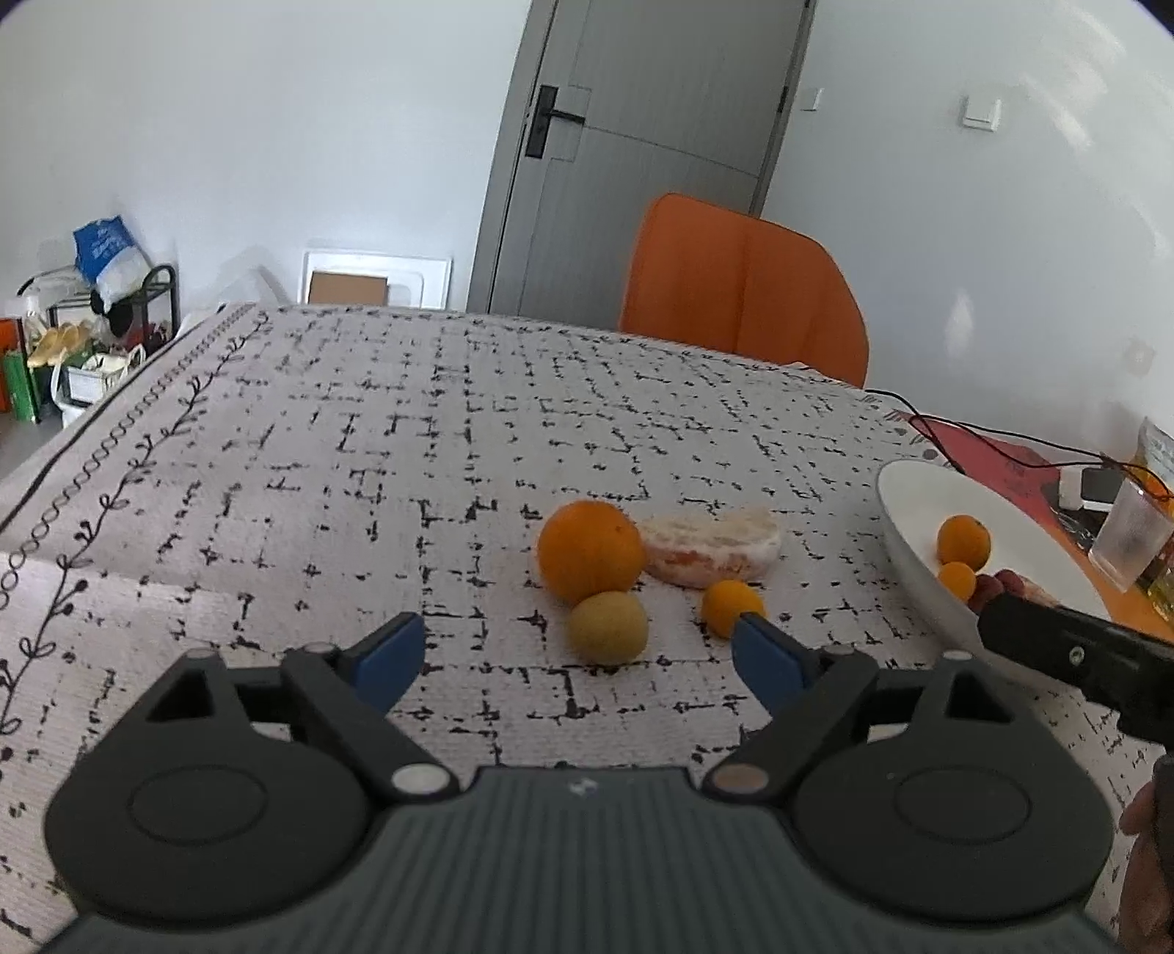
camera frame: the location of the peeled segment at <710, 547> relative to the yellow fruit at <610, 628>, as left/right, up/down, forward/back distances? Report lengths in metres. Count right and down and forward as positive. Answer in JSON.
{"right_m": 0.045, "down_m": -0.021, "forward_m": 0.052}
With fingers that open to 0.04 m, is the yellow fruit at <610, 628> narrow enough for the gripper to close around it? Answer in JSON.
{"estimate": true}
